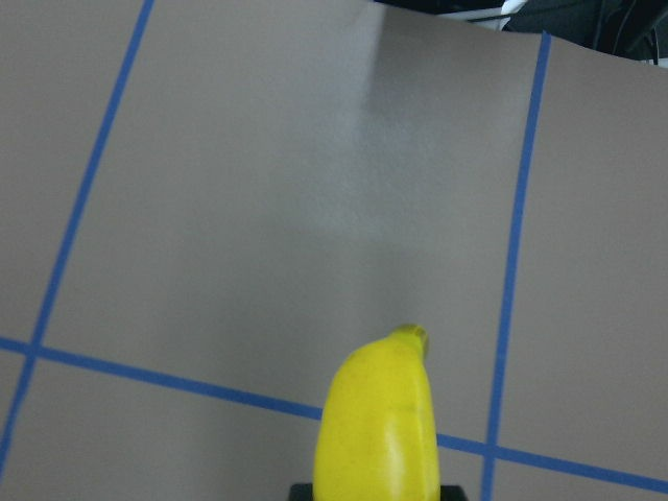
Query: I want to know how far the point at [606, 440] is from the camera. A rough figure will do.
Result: The depth is 42 cm.
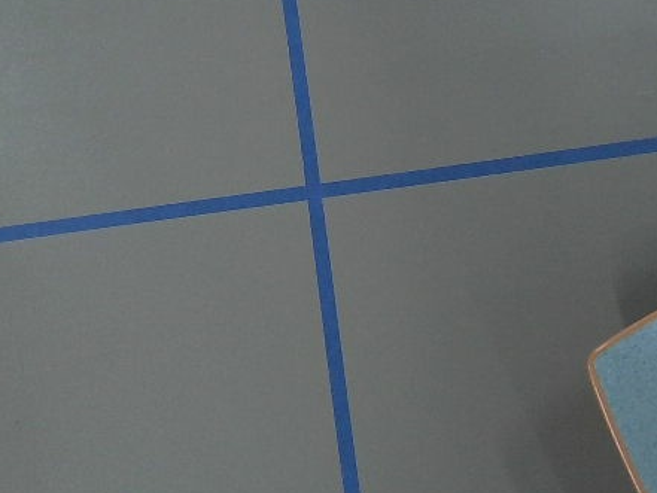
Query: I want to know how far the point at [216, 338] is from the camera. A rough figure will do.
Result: The depth is 46 cm.
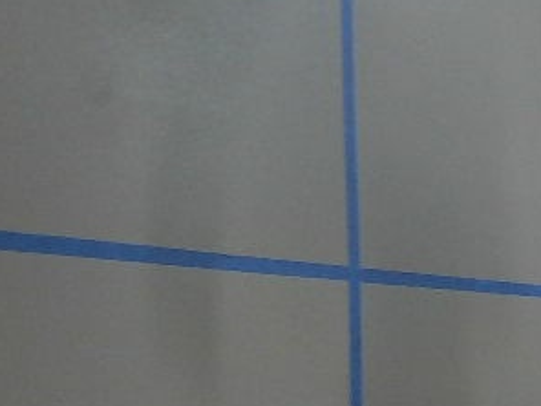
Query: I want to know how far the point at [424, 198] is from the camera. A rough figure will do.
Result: The depth is 62 cm.
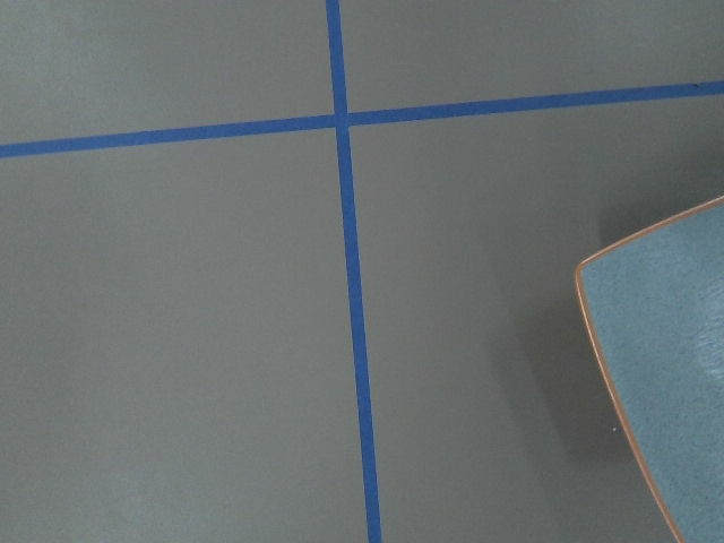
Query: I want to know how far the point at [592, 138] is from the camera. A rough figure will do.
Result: The depth is 40 cm.
